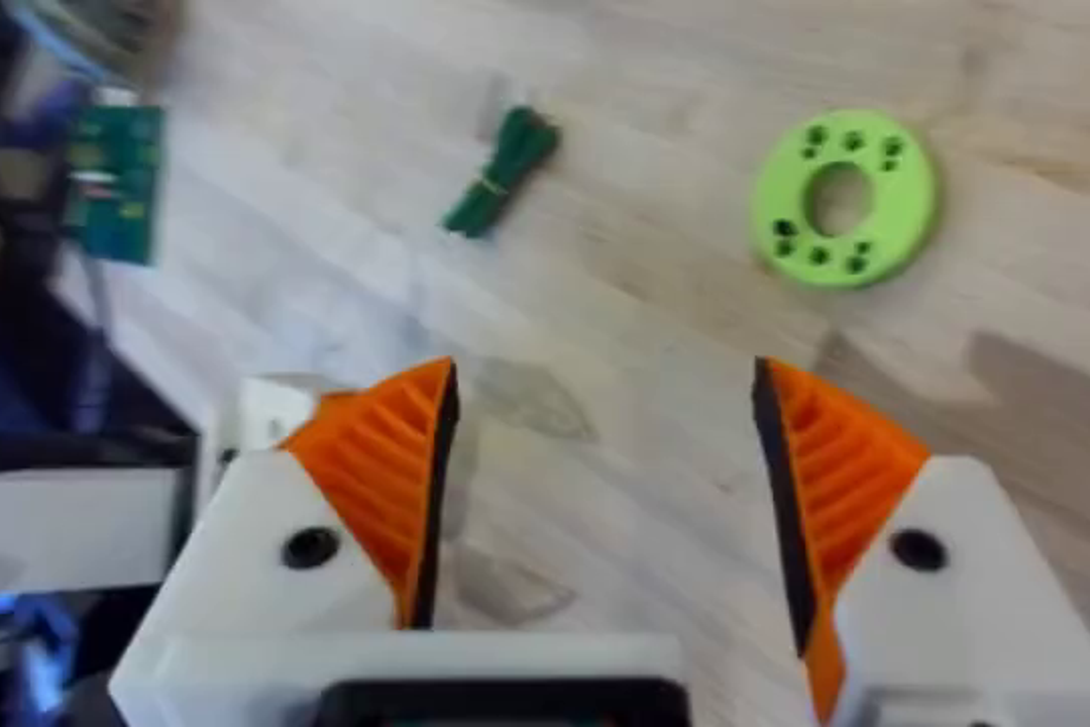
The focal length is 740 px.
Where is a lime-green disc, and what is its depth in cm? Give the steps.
Position in the image: (858, 140)
Endpoints: (805, 281), (887, 117)
Span in the image = sqrt((887 - 805)^2 + (281 - 117)^2) = 183 px
True span ≈ 8.6 cm
Depth = focal length * true span / span in the image = 740 * 8.6 / 183 = 34.8 cm
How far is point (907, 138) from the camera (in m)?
0.347
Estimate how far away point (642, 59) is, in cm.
44.4
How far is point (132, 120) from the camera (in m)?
0.755
